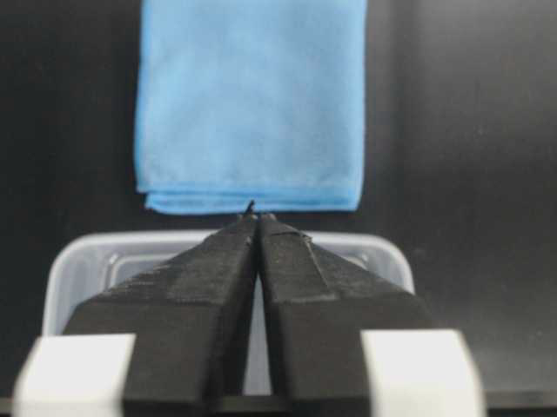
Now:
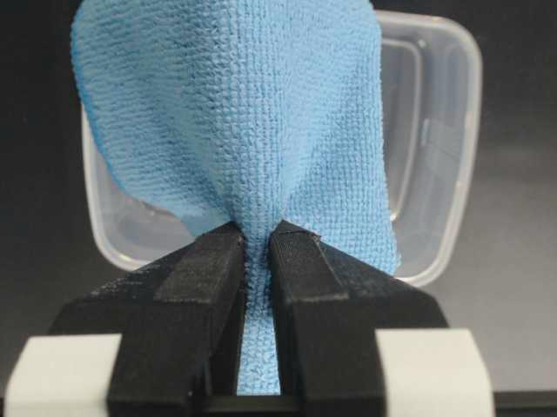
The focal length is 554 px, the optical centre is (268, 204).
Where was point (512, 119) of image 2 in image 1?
[460, 318]
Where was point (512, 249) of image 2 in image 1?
out of view
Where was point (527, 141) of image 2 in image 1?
[480, 339]
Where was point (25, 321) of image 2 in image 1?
out of view
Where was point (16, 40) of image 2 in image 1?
out of view
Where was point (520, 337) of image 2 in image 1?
out of view
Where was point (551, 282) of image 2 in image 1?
out of view
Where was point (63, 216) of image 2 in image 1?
out of view
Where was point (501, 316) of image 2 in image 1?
out of view
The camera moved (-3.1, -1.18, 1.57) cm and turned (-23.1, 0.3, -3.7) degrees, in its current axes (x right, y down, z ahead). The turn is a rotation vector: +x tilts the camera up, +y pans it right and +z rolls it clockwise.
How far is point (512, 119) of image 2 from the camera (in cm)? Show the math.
Match in image 1: (460, 318)
Lens distortion: small
With the camera's turn undone = (460, 318) rotated by (23.1, -0.3, 3.7) degrees = (455, 104)
Disparity in x = 455 - 512 = -57 px
Pixels from centre = 455 - 268 = 187 px
Depth = (focal length × move right - pixels from centre × move ahead) / disparity = (554 × (-3.1) - 187 × 1.57) / (-57) = (-1717.4 - 293.59) / (-57) = -2010.99 / (-57) = 35.3 cm
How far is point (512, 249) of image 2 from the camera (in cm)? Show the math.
Match in image 1: out of view, so can't triangulate
Depth by eye ≈ 38.0 cm
